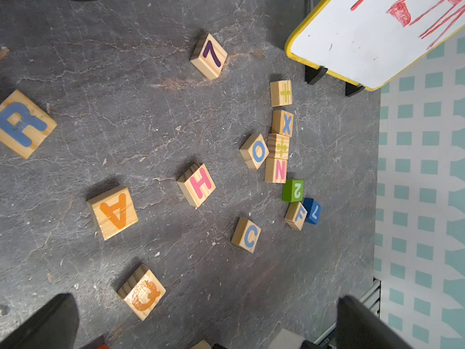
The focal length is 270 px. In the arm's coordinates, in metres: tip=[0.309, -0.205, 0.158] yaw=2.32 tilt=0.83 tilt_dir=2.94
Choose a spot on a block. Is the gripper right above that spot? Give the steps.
Block: at (18, 123)
Where the gripper would land: (77, 226)
Error right in the image ≈ -0.037 m
Error up in the image ≈ 0.070 m
Image right, in the arm's axes = (cos(yaw), sin(yaw)) = (cos(2.32), sin(2.32)) = (-0.681, 0.732)
Image up, in the arm's axes = (-sin(yaw), cos(yaw)) = (-0.732, -0.681)
Move = error right · image right + error up · image up = -0.037 · (-0.681, 0.732) + 0.070 · (-0.732, -0.681) = (-0.026, -0.075) m
Target = tip + move = (0.309, -0.205) + (-0.026, -0.075) = (0.283, -0.280) m
Length of the move = √((-0.026)² + (-0.075)²) = 0.079 m
Lined up (within 0.02 m)? 0.079 ≥ 0.02, so no
